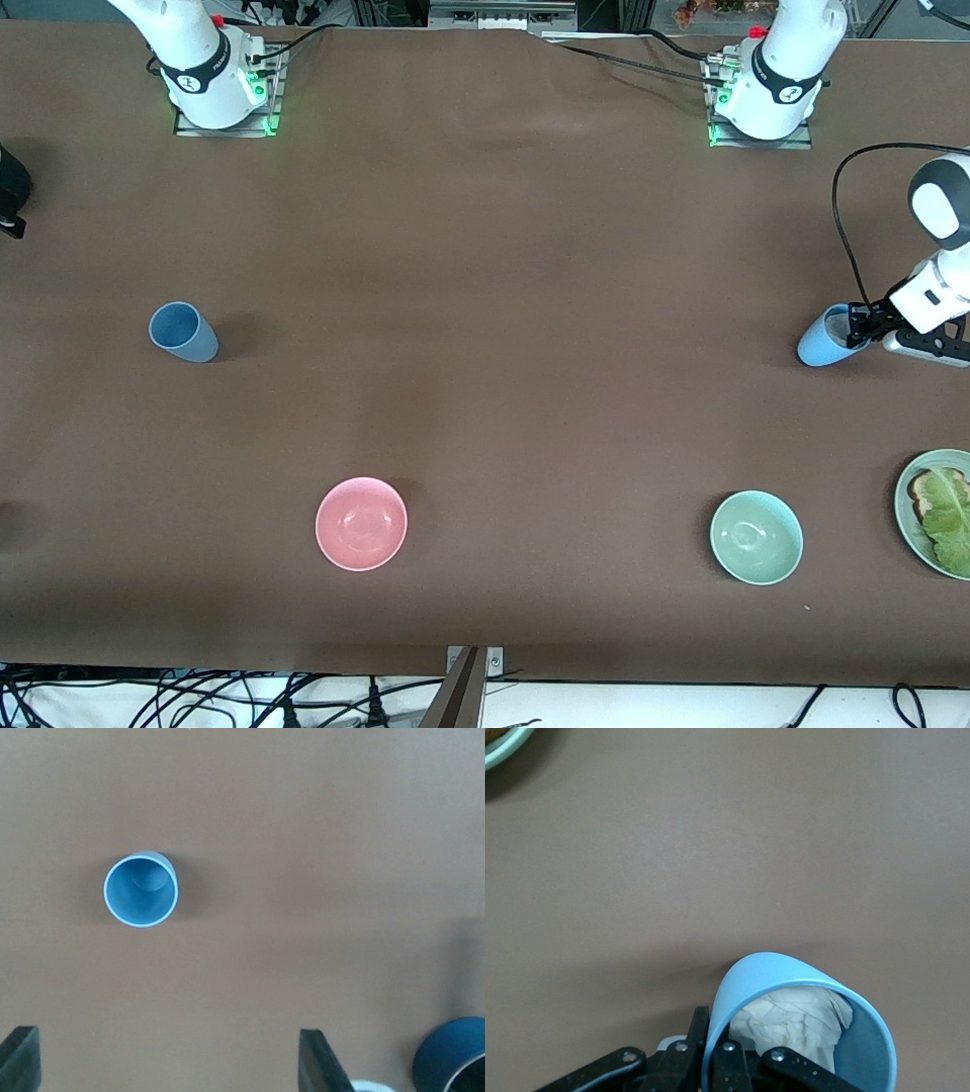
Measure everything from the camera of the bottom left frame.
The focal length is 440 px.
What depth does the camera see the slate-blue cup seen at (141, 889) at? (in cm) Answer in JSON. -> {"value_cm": 55.5}
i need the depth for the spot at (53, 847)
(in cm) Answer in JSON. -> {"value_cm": 53.6}
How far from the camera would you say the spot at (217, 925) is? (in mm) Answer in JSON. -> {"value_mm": 587}
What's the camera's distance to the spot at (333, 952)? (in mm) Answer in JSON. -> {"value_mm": 615}
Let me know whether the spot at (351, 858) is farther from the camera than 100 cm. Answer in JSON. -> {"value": false}
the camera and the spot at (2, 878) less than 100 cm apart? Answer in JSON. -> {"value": true}
